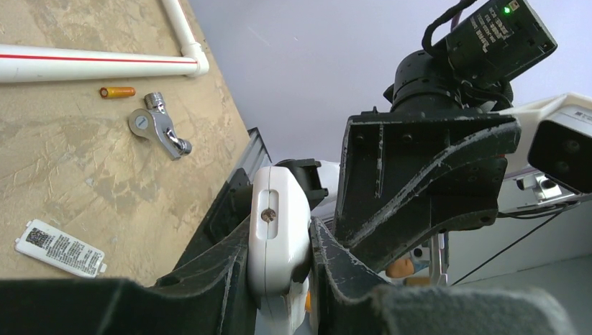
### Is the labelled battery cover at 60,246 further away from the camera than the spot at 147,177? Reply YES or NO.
NO

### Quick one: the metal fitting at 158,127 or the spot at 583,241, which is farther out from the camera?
The spot at 583,241.

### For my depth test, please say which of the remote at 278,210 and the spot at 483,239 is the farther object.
The spot at 483,239 sits farther back.

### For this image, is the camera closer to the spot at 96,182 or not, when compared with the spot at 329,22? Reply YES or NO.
YES

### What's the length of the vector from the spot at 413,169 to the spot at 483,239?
It's about 269.1 centimetres.

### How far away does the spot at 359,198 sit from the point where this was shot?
It's 18.4 centimetres away.

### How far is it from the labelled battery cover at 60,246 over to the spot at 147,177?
It's about 12.5 centimetres.

